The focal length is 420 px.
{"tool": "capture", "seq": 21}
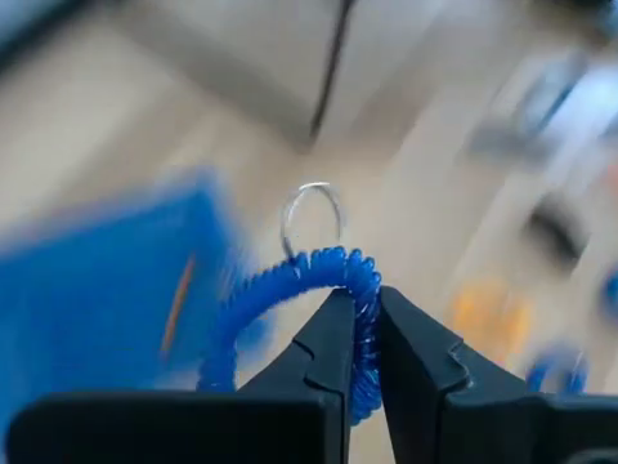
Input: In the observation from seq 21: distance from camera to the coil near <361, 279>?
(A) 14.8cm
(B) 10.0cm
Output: B
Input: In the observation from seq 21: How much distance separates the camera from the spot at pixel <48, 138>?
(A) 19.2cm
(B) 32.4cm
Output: B
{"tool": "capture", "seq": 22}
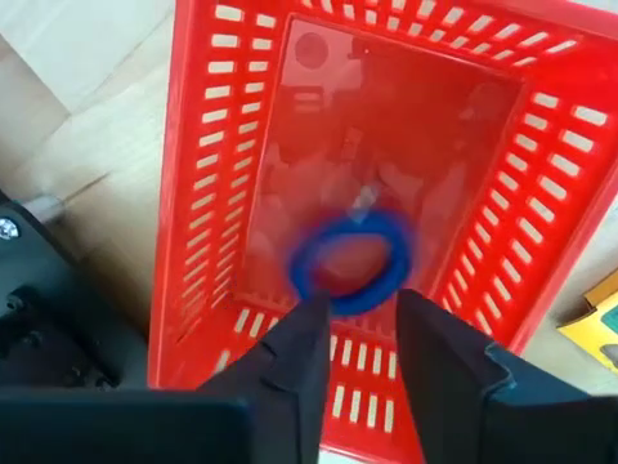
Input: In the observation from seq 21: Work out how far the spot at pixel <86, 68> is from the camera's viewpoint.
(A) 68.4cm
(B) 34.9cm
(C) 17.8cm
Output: B
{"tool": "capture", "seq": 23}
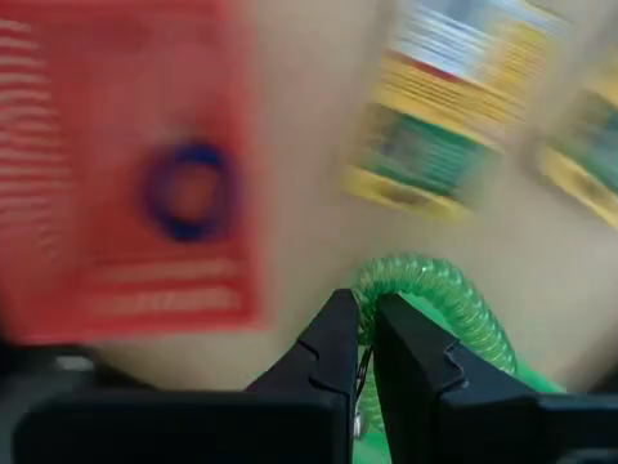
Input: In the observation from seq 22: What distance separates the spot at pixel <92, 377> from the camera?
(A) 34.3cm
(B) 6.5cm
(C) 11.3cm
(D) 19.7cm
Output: D
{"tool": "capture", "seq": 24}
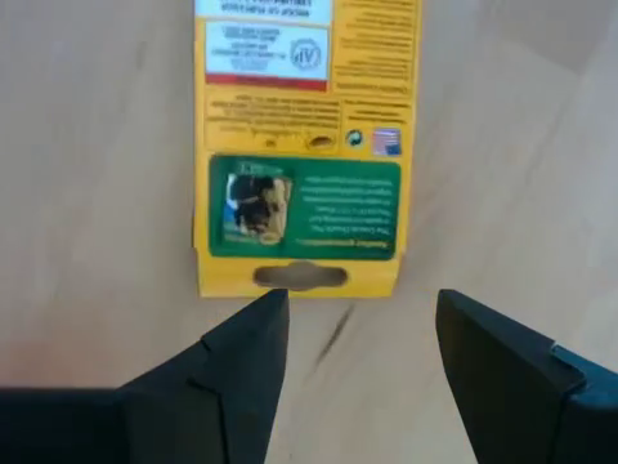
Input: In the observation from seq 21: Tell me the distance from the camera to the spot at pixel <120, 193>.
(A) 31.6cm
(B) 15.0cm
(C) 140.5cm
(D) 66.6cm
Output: A
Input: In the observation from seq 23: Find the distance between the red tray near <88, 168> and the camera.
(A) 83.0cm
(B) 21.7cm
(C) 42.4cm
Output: B
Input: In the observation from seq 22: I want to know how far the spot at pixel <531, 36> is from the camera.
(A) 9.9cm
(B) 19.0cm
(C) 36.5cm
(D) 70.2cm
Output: A
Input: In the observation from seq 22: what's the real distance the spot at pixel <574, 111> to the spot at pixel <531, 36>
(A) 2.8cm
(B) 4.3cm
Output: A
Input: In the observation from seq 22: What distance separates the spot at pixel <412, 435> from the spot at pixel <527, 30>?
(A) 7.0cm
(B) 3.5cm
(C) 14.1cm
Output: C
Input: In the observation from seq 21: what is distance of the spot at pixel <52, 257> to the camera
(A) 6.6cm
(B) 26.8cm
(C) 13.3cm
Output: B
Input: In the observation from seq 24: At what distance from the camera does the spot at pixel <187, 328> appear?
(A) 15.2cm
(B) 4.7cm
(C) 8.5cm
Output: A
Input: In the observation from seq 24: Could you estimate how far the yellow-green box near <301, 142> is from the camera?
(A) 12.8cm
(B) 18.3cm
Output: A
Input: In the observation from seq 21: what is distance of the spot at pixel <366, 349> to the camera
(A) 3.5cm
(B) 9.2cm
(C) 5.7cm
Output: B
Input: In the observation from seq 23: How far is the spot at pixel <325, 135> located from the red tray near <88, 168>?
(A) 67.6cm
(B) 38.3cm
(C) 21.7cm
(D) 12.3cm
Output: D
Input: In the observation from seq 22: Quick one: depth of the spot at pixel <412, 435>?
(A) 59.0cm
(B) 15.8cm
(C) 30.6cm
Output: B
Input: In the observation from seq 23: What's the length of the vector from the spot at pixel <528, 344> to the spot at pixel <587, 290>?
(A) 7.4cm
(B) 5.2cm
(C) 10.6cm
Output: B
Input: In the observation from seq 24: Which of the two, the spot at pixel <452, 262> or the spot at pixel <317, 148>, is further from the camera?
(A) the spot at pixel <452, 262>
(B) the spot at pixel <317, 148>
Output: A
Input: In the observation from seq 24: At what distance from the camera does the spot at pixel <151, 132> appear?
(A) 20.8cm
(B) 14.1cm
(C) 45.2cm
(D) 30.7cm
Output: B
